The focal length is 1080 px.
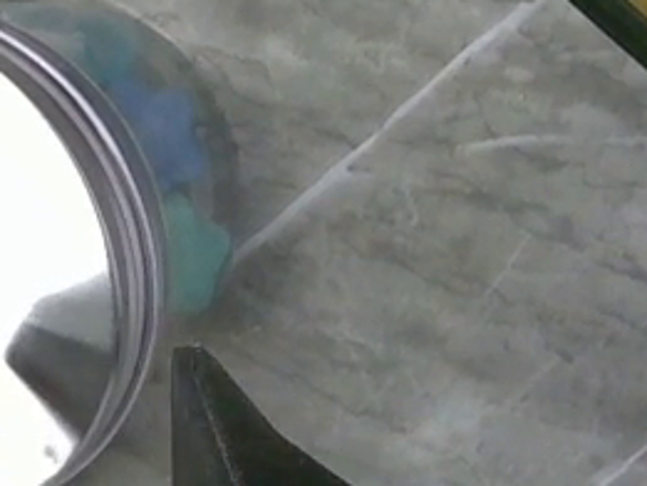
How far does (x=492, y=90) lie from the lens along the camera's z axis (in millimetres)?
202

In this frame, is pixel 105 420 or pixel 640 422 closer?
pixel 105 420

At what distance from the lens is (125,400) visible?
0.528 ft

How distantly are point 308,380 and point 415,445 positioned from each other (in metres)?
0.024

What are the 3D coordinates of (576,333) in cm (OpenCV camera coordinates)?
(4.5, 1.6, 20.9)

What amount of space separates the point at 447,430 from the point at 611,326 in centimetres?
3.6

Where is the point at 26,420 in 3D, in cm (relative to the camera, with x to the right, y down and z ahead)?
(-4.5, 2.7, 15.8)

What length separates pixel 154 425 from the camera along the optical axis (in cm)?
22.9

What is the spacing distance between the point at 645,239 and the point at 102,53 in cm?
10.1

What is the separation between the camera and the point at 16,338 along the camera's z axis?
0.504 feet

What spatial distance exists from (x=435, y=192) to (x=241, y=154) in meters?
0.037

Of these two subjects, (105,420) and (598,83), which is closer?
(105,420)

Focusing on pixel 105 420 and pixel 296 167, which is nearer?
pixel 105 420

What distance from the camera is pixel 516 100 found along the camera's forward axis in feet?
0.661

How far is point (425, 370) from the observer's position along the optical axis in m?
0.216

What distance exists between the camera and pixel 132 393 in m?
0.162

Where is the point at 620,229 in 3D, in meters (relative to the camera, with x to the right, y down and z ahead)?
(0.051, -0.002, 0.204)

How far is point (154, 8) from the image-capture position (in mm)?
209

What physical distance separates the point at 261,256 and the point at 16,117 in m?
0.080

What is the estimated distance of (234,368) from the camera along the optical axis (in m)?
0.222
